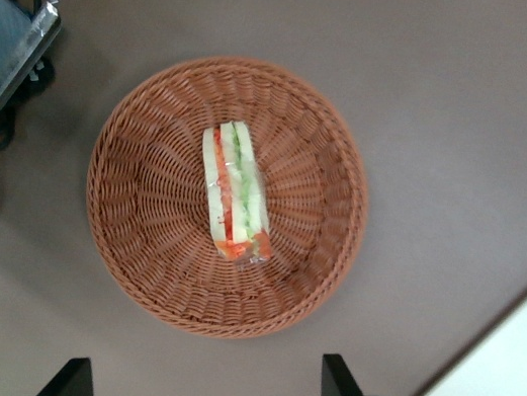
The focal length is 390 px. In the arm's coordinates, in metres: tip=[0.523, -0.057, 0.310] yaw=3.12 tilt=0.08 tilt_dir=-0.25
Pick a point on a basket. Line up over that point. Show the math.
Basket: at (152, 288)
Spot straight below the gripper: (264, 253)
Gap right in the image: about -0.132 m
Gap up in the image: about -0.054 m
Image right, in the arm's axes = (cos(yaw), sin(yaw)) = (cos(3.12), sin(3.12)) = (-1.000, 0.022)
Image up, in the arm's axes = (-sin(yaw), cos(yaw)) = (-0.022, -1.000)
Move = gap right * image right + gap up * image up = -0.132 * (-1.000, 0.022) + (-0.054) * (-0.022, -1.000) = (0.133, 0.051) m
Target = tip + move = (0.523, -0.057) + (0.133, 0.051) = (0.656, -0.006) m
Length of the move = sqrt(0.133^2 + 0.051^2) = 0.142 m
Lined up to begin with (within 0.02 m)? 0.142 >= 0.02, so no
